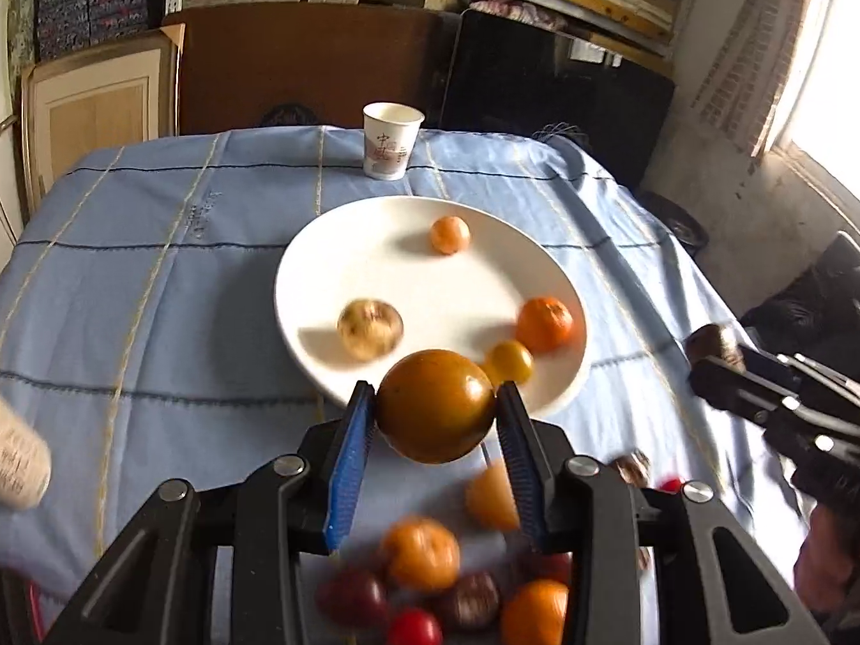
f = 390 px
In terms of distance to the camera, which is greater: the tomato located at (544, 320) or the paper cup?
paper cup
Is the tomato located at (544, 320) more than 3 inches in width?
no
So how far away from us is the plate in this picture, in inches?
14.3
